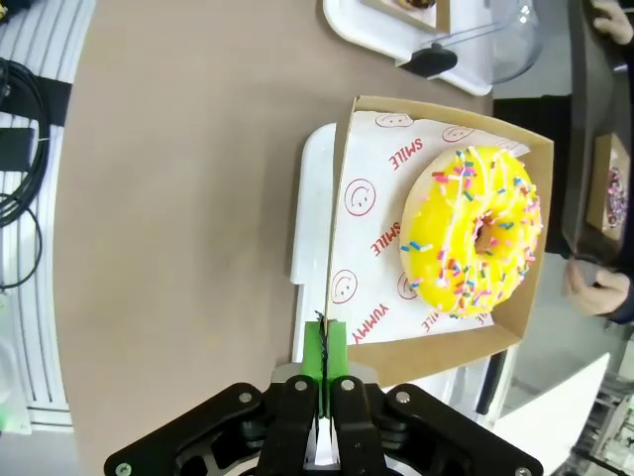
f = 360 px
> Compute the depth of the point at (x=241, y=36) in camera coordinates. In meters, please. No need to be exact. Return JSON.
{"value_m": 0.34}
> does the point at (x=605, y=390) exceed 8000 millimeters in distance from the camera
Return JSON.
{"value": false}
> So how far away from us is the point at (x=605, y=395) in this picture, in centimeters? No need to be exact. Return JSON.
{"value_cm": 329}
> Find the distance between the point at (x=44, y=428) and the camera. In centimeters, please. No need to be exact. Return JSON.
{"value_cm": 41}
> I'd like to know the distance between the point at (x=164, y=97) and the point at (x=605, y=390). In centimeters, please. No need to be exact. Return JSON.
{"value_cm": 538}
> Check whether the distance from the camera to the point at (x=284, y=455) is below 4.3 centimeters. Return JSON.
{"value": false}
